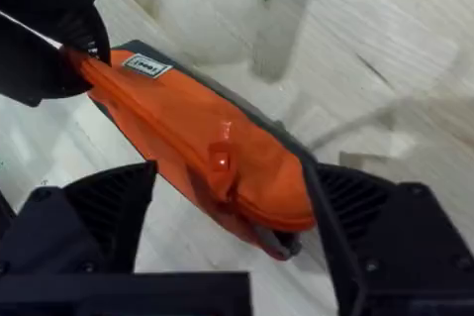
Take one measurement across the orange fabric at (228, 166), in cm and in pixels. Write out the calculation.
Actual span: about 18.1 cm
Edges: (93, 58), (307, 228)
Apparent span = sqrt((307 - 93)^2 + (228 - 58)^2) = 273 px
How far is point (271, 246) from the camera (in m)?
0.241
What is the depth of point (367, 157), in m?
0.266
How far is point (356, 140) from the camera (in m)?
0.268
